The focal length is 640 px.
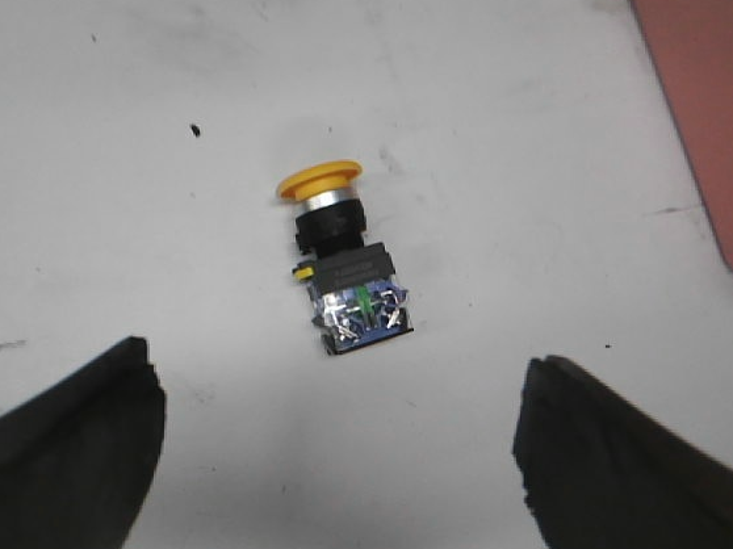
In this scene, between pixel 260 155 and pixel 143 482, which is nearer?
pixel 143 482

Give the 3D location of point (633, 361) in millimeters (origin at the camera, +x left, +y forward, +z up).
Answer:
(-125, 308, -41)

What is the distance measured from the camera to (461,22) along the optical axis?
12.91 inches

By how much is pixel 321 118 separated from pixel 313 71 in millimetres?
25

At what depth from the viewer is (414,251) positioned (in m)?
0.297

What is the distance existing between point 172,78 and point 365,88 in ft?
0.295

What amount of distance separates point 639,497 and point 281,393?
7.95 inches

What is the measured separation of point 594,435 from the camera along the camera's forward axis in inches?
3.55

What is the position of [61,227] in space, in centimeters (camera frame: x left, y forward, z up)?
(12.6, 26.4, 1.9)

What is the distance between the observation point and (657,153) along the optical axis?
335 mm

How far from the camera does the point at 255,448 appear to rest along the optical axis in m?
0.263

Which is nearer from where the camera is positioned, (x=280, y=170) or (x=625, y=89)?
(x=280, y=170)

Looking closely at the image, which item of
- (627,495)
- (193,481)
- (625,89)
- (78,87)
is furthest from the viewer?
(625,89)

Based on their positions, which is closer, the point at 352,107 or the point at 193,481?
the point at 193,481

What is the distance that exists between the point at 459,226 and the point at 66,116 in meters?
0.181

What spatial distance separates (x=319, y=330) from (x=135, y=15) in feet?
0.550

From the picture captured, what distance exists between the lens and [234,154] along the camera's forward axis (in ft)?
0.943

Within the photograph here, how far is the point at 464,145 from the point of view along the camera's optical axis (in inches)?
12.33

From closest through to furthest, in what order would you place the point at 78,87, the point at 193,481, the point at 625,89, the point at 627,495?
the point at 627,495
the point at 193,481
the point at 78,87
the point at 625,89

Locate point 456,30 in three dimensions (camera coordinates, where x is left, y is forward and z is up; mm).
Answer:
(-46, 326, 125)

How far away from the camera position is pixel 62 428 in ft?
0.255

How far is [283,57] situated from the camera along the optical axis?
0.992 feet

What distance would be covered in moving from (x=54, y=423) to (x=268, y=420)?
19.4 centimetres
